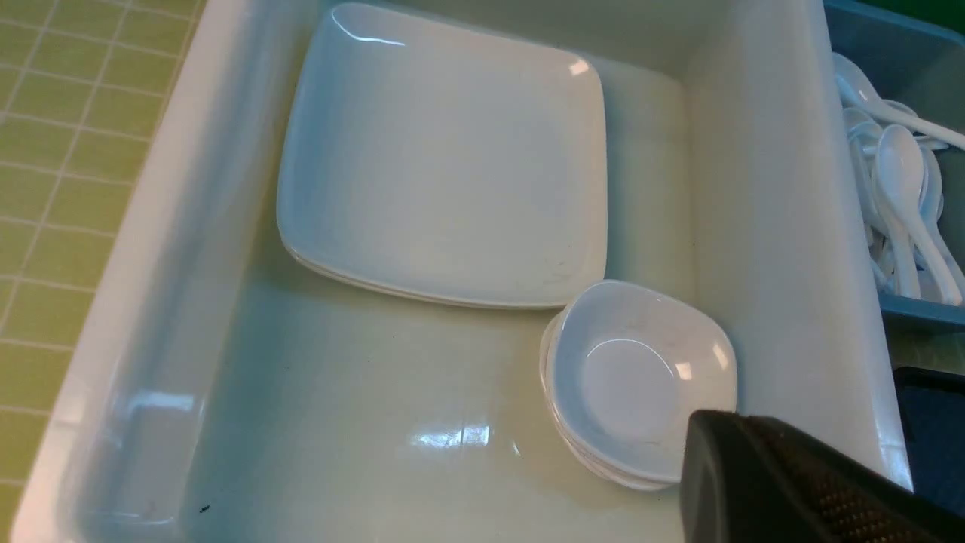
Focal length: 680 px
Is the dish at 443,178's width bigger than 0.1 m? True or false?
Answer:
True
